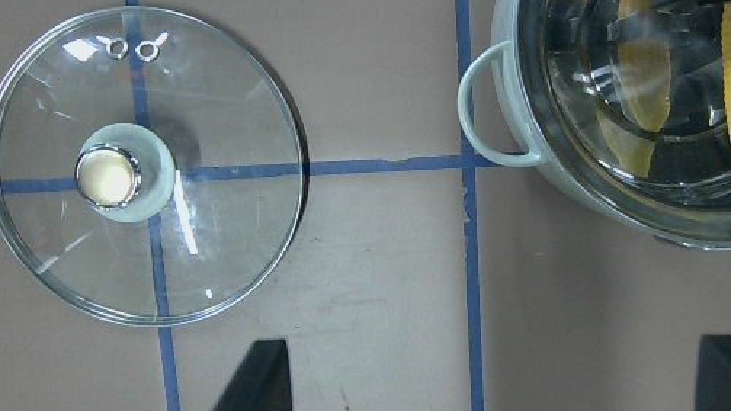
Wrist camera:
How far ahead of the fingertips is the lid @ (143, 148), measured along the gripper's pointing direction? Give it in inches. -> 11.9 inches.
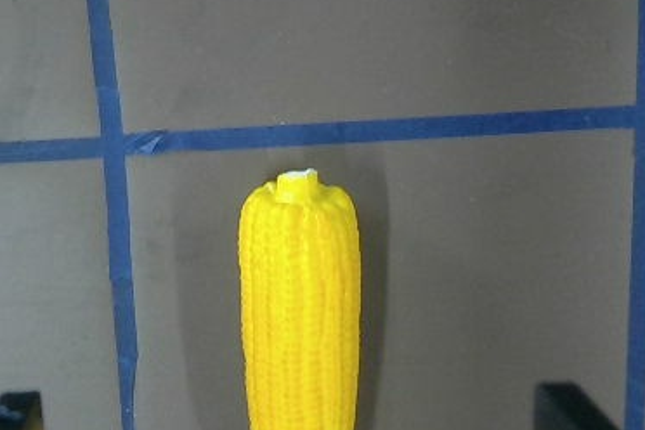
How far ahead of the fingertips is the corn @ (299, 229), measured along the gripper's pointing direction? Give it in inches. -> 6.3 inches.
